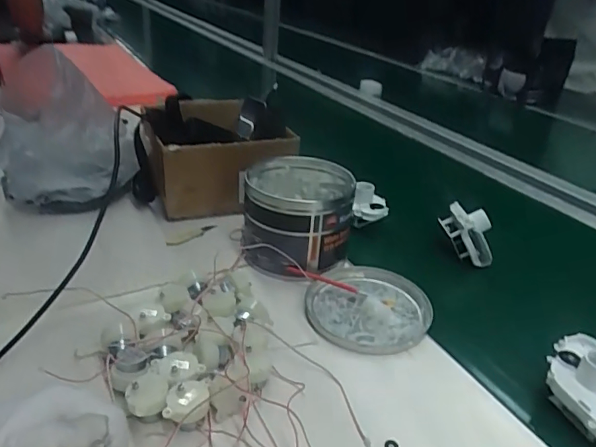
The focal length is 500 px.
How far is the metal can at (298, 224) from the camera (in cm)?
59.4
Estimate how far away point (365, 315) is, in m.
0.519
